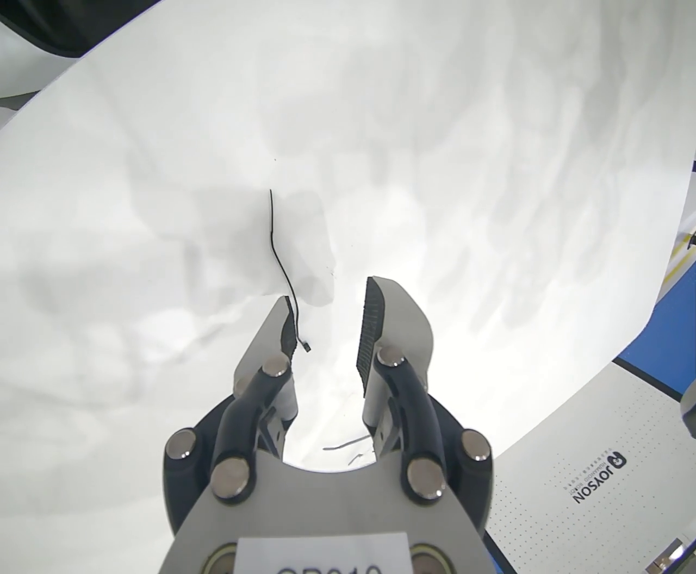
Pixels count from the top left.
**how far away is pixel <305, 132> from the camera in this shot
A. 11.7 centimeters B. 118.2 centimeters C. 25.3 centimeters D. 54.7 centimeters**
A.

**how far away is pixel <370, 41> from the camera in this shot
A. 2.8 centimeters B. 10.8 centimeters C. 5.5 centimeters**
B.

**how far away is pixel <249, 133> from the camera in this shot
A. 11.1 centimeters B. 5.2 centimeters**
A.

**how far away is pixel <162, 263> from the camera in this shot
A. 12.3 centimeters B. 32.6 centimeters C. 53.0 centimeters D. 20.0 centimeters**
A.

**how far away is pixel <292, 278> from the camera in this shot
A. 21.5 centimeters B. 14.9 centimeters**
B.

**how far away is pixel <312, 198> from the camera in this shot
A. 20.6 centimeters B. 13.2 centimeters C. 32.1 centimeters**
B.

